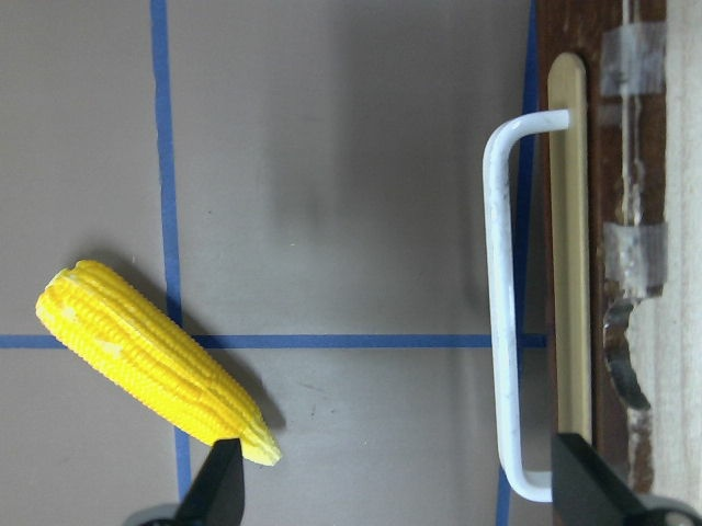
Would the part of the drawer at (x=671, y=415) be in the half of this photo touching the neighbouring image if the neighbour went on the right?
Yes

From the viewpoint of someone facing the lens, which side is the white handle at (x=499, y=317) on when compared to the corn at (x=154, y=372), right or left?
Left

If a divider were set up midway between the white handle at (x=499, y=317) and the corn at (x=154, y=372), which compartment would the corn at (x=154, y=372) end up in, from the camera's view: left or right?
Left

